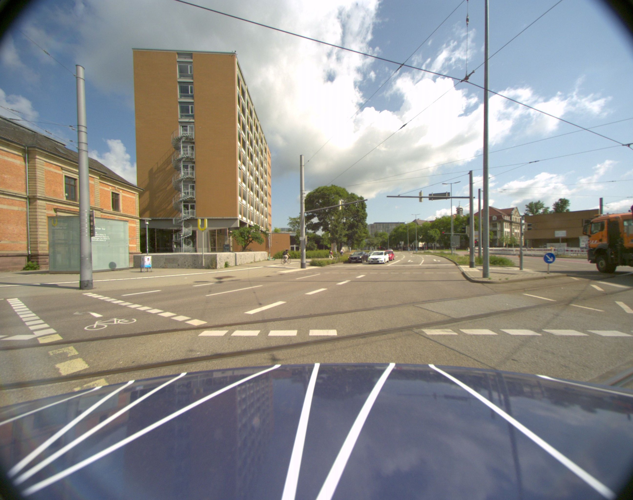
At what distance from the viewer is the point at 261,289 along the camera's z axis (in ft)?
34.0

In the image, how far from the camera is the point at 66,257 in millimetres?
16102

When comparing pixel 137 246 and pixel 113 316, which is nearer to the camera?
pixel 113 316

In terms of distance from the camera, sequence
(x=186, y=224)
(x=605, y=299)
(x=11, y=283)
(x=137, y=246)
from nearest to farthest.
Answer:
(x=605, y=299)
(x=11, y=283)
(x=137, y=246)
(x=186, y=224)

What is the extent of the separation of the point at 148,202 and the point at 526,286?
51.2m

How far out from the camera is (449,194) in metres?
17.2

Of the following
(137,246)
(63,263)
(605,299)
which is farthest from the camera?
(137,246)

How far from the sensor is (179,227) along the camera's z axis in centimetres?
4112

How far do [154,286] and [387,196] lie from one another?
17264mm

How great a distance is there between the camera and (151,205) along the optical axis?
133ft

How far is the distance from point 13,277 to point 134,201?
1884 centimetres

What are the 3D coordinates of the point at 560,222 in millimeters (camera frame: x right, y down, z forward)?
(44598, -5539, 40775)

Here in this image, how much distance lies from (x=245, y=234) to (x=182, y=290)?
100 ft

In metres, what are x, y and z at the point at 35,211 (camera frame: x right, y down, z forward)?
(-25.23, -3.63, 19.87)

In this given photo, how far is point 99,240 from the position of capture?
16.9m

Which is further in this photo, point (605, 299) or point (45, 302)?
point (45, 302)

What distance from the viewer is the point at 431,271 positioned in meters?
15.7

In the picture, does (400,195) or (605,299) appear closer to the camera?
(605,299)

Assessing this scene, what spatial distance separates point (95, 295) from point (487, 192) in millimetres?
18004

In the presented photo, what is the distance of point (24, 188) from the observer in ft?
63.9

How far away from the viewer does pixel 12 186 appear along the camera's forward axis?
1868cm

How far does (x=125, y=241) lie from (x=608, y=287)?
29.7 m

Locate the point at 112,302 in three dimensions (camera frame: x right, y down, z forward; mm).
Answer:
(-7480, 1821, 8115)
